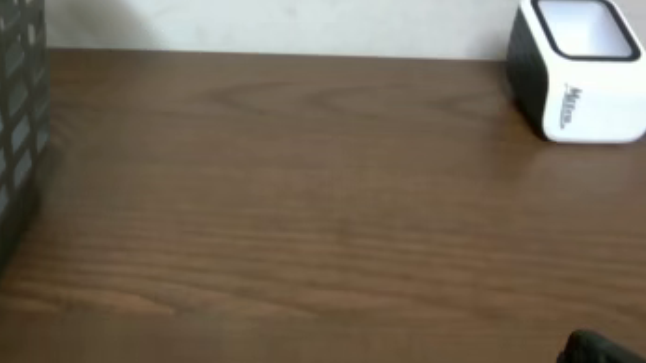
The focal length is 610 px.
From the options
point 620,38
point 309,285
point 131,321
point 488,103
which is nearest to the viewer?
point 131,321

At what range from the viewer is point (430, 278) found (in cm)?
36.4

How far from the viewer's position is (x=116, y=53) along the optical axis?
593 millimetres

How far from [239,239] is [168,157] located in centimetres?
10.8

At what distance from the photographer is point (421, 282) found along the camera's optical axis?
36.0cm

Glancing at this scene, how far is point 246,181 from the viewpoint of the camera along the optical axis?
428 mm

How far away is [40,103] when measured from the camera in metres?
0.346

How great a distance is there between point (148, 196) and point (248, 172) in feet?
0.245

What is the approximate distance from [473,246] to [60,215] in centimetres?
26.5

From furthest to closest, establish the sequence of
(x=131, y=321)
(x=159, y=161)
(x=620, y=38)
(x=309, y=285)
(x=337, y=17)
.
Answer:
1. (x=337, y=17)
2. (x=620, y=38)
3. (x=159, y=161)
4. (x=309, y=285)
5. (x=131, y=321)

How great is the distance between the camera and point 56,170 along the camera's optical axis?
1.380 ft

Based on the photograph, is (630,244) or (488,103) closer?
(630,244)

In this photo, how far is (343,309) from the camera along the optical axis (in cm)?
33.8

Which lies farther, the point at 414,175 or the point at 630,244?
the point at 414,175

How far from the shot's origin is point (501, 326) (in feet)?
1.108

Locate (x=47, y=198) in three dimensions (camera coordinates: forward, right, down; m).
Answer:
(0.394, -0.187, 0.012)

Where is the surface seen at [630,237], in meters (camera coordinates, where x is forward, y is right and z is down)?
(0.412, 0.196, 0.035)

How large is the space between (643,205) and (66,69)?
1.630 ft

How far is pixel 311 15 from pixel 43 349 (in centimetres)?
40.4

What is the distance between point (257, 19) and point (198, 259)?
0.306m

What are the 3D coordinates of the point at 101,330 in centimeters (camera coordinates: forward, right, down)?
(31.0, -11.6, 7.8)

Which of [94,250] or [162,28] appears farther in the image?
[162,28]

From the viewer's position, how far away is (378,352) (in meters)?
0.316
